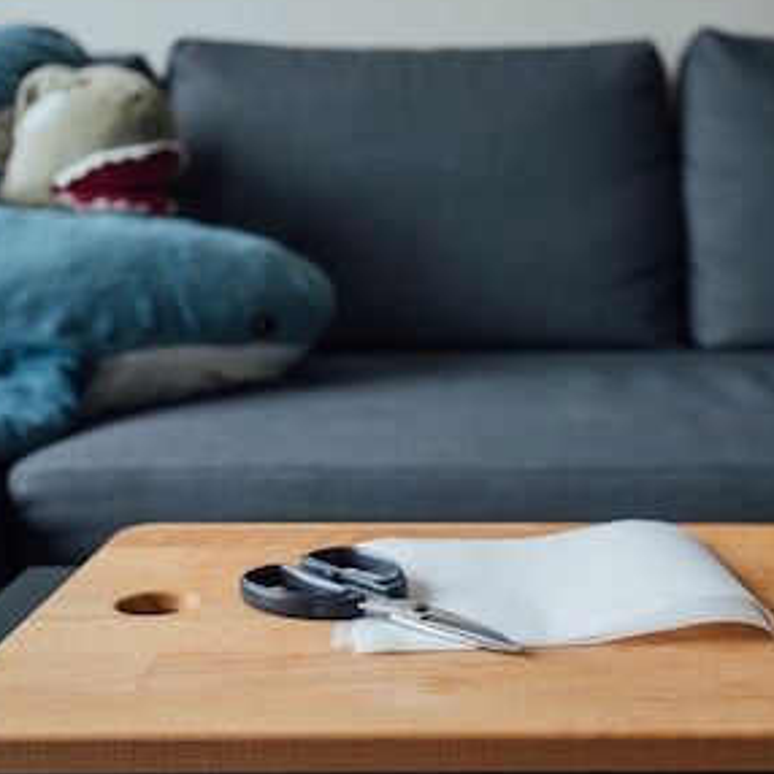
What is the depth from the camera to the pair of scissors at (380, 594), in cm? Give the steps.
Opposite edges: (244, 601), (523, 647)
Real size parallel to the image plane ~ 14.8 cm
Size in the image = sqrt((523 - 244)**2 + (647 - 601)**2) = 283 px
Focal length ~ 1250 px
Depth = focal length * real size / size in the image = 1250 * 14.8 / 283 = 65.4 cm
